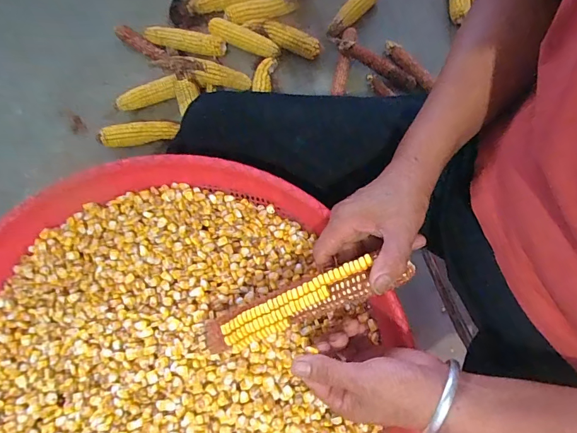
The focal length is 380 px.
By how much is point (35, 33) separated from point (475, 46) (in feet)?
4.605

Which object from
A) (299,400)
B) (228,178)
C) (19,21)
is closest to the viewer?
(299,400)

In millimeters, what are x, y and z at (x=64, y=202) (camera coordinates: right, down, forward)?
(-232, -14, 419)

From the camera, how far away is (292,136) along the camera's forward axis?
45.2 centimetres

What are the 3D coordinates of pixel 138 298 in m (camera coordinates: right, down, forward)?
(-0.158, 0.087, 0.420)

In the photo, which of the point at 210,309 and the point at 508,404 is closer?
the point at 508,404

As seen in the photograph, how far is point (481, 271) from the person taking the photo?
1.245 feet

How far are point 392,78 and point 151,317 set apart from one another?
77.1 cm

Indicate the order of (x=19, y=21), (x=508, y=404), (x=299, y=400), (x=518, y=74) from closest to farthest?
(x=508, y=404) < (x=518, y=74) < (x=299, y=400) < (x=19, y=21)

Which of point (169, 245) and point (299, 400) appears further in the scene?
point (169, 245)

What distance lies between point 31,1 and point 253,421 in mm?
1344

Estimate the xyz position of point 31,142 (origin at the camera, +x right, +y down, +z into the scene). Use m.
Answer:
(-0.576, -0.166, 0.913)

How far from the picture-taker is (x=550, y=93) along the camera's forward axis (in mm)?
236

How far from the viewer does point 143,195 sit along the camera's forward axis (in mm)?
429

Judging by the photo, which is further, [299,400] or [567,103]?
[299,400]

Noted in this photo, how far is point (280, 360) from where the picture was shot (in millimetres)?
379

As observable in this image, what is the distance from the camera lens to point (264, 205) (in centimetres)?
42.9

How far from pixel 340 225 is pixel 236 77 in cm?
67.7

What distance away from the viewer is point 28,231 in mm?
424

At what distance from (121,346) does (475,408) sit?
13.11 inches

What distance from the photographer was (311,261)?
1.344ft

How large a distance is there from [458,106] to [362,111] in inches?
5.64

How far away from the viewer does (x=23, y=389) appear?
407 mm
